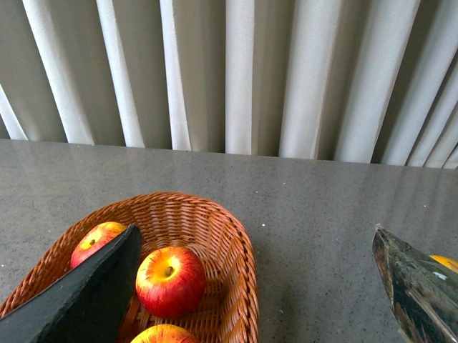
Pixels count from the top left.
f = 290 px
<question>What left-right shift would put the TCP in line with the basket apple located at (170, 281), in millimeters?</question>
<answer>65 millimeters left, approximately.</answer>
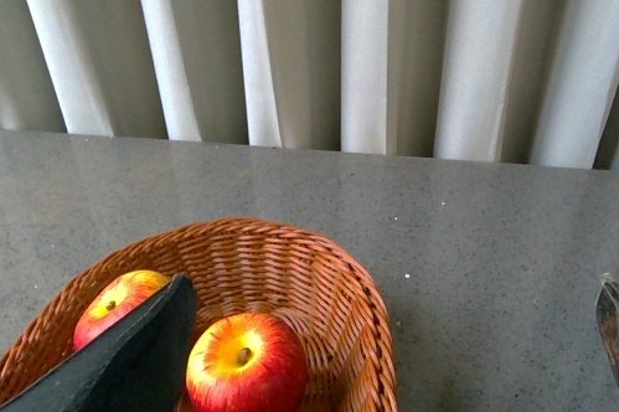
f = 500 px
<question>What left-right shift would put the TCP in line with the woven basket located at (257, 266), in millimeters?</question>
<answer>83 millimeters left, approximately.</answer>
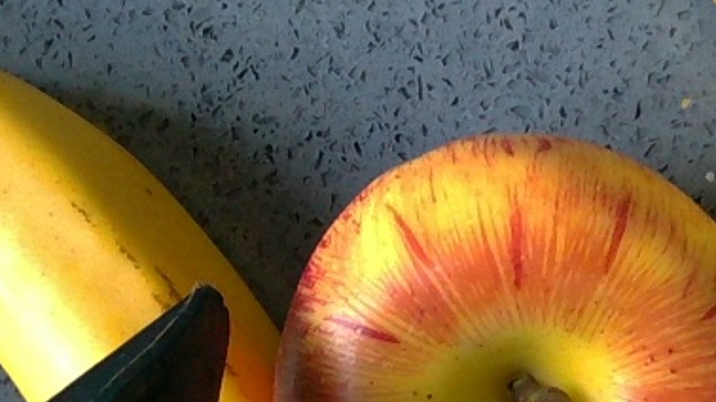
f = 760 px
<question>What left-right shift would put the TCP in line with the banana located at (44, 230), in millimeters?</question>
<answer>76 millimeters left, approximately.</answer>
